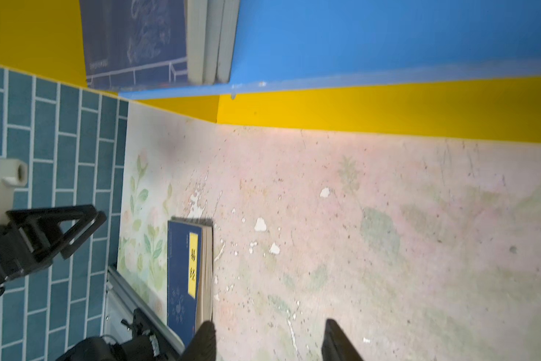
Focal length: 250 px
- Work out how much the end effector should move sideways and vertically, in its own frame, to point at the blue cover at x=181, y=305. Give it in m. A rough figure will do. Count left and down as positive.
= [0.14, 0.26]
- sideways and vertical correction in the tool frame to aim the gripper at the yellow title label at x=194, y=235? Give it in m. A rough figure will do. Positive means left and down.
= [0.11, 0.15]
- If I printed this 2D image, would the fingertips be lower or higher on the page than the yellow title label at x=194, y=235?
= lower
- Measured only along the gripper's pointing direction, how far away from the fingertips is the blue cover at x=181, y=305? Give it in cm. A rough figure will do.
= 23
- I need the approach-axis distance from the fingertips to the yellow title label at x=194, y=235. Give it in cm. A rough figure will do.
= 26
